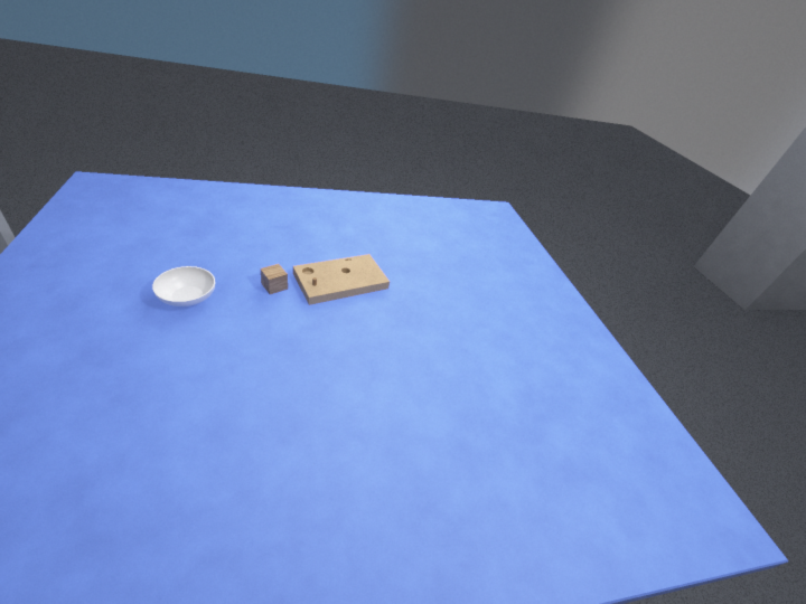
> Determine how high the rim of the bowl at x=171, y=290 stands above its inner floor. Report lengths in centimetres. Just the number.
2.5
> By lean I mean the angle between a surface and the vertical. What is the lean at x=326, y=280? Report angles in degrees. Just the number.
90
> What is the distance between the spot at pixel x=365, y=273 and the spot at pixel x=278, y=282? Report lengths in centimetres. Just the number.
16.3
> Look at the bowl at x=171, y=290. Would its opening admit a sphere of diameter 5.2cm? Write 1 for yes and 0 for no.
1
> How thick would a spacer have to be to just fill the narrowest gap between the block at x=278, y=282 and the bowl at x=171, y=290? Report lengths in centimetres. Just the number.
7.4
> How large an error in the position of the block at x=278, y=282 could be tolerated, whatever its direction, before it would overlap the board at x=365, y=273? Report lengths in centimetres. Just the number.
2.1
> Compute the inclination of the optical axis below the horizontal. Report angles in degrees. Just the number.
40
